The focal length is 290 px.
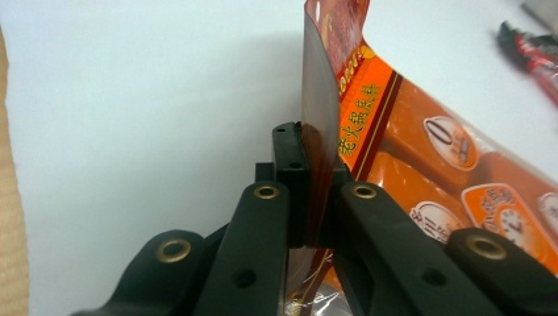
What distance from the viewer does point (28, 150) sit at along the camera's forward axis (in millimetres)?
130

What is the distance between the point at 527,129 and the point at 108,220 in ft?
1.041

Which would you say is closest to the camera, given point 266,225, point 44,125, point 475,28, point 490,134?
point 266,225

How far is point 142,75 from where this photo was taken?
16.8 cm

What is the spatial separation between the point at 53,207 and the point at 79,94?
64mm

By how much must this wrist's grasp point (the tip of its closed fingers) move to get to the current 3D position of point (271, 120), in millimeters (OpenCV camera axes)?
(-9, -19, 69)

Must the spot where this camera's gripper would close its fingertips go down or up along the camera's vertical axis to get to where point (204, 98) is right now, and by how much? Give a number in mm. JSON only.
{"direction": "up", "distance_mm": 32}

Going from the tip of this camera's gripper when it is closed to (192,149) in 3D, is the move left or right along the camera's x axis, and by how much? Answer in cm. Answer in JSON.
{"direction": "left", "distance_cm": 5.1}

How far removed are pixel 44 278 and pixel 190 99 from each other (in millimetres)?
107

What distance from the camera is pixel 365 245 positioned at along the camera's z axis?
0.199 feet

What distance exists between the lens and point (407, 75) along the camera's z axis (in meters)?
0.238

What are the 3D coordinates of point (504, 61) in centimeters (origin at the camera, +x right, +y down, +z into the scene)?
(23.7, -10.2, 29.8)

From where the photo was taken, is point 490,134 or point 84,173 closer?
point 84,173

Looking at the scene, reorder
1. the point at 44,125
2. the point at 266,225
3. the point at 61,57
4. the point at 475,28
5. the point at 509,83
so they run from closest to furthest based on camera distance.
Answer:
the point at 266,225 → the point at 44,125 → the point at 61,57 → the point at 509,83 → the point at 475,28

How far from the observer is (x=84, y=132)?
0.464ft

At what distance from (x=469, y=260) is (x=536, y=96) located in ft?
1.046

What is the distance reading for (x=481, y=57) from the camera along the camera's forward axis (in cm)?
28.9

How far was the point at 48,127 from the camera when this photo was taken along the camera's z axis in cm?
13.8

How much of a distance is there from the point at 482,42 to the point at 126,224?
372 mm

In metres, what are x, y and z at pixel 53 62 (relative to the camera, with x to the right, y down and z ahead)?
(-0.125, -0.053, 0.157)

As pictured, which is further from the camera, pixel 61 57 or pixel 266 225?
pixel 61 57

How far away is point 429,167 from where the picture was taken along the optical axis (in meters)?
0.143

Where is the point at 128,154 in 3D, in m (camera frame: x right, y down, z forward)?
(-0.075, -0.002, 0.141)

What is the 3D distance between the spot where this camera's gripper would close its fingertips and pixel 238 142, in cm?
6.1

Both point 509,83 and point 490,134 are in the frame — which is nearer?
point 490,134

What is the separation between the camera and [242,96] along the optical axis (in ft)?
0.590
